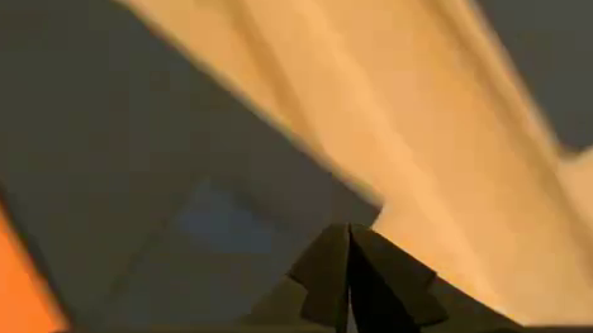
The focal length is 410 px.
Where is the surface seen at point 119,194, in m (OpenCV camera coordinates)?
(-0.086, 0.014, 0.202)

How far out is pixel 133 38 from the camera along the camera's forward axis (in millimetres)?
225

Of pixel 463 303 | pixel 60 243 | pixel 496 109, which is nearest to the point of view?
pixel 463 303

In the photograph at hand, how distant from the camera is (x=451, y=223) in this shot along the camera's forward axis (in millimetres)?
224

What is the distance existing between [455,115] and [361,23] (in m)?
0.08

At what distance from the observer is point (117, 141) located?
0.686 feet

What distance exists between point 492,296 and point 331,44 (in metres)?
0.17

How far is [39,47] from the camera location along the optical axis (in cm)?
21.6

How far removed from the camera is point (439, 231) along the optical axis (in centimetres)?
22.2

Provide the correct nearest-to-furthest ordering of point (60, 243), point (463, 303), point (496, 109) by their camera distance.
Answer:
point (463, 303), point (60, 243), point (496, 109)

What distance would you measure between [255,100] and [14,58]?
0.401ft

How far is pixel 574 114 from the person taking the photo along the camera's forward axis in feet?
0.84

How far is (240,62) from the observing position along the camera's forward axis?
23.1 cm

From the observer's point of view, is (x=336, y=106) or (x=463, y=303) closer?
(x=463, y=303)

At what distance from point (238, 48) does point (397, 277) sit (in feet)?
0.62

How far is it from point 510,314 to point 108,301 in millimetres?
205

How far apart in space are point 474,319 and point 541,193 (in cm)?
21.6

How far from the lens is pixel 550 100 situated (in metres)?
0.26

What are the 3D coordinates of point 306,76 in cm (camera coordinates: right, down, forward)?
(0.6, -5.1, 23.4)

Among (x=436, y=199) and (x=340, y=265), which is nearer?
(x=340, y=265)

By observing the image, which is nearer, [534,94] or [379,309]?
[379,309]

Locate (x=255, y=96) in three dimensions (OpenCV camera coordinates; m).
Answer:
(-0.022, -0.038, 0.227)

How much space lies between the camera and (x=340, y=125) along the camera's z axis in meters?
0.23
